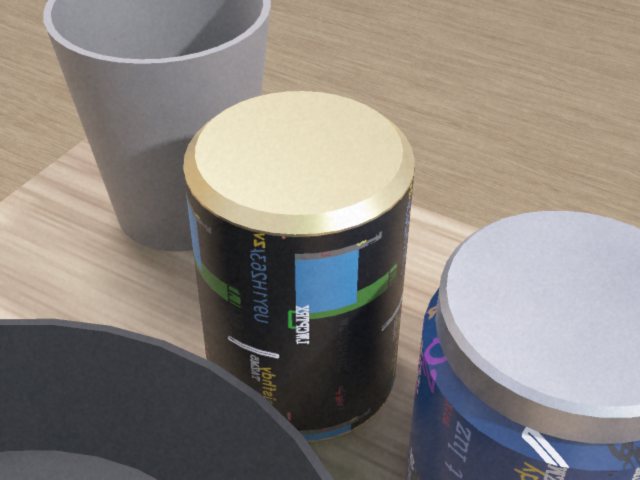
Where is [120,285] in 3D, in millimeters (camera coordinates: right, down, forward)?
(-88, 20, 397)

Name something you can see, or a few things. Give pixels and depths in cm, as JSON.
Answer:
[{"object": "cup", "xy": [155, 95], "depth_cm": 34.4}]

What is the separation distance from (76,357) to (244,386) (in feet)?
0.214

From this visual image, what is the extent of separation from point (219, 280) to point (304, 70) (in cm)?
148.1

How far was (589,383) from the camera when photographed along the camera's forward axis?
0.766 ft

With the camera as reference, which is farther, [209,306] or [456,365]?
[209,306]

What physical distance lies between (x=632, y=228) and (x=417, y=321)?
0.123m

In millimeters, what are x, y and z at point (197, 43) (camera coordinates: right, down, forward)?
(-57, -91, 419)

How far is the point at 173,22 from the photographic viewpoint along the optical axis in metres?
0.414

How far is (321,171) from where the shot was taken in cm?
27.9

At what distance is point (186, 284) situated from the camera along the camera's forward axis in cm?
39.8

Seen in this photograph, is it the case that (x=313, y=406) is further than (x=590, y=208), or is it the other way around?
(x=590, y=208)

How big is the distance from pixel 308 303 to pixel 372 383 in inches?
2.27

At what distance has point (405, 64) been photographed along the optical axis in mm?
1750

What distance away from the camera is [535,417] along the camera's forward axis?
0.771 ft

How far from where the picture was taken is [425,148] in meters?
1.547

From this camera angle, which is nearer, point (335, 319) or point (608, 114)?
point (335, 319)

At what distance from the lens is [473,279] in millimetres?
262
